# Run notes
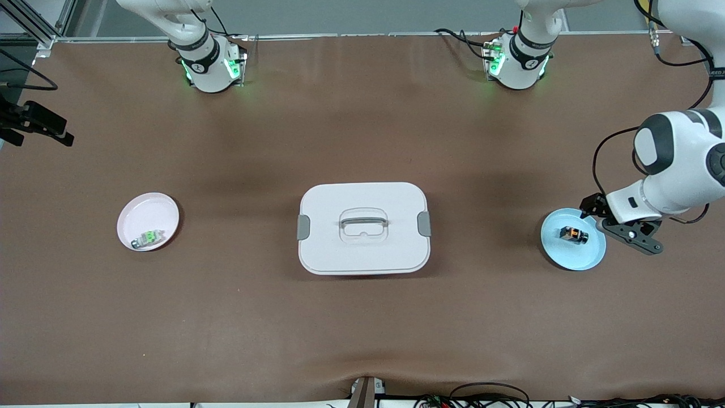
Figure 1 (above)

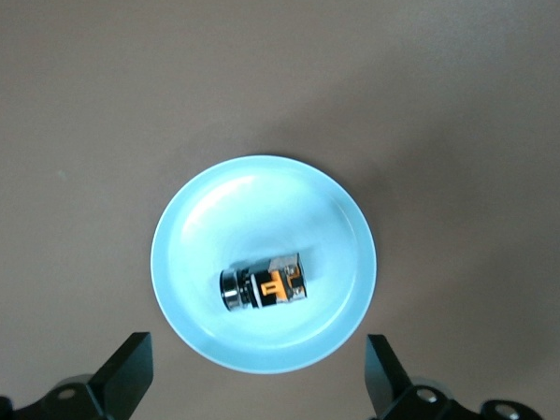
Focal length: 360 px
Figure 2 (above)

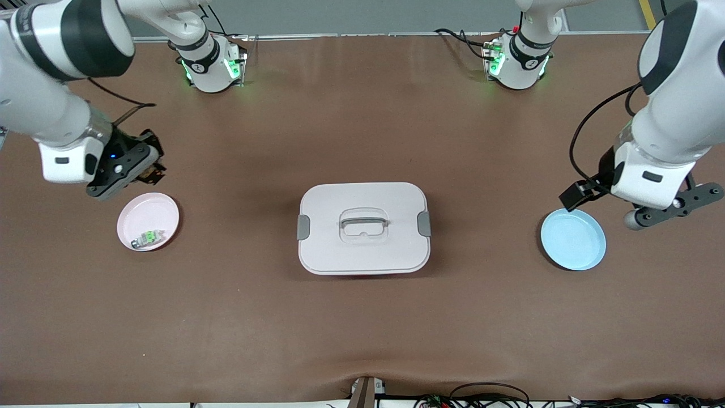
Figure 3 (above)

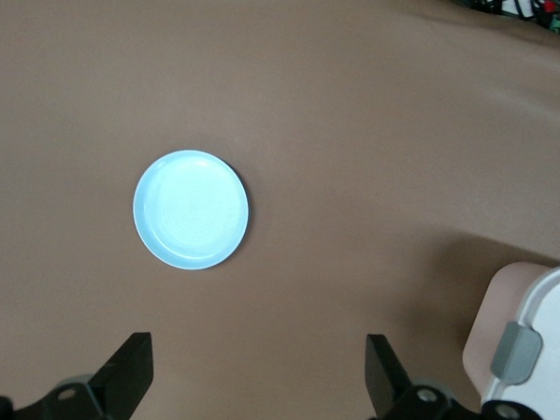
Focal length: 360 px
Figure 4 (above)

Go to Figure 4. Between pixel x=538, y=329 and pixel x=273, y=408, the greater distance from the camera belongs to pixel x=273, y=408.
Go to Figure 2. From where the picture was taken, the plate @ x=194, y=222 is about 11.9 inches away.
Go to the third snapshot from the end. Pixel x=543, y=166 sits 11.6 inches from the camera.
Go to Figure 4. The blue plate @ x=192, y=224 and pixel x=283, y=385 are 11.8 inches apart.
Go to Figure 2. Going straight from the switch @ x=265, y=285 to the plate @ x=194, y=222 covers 3.1 inches.
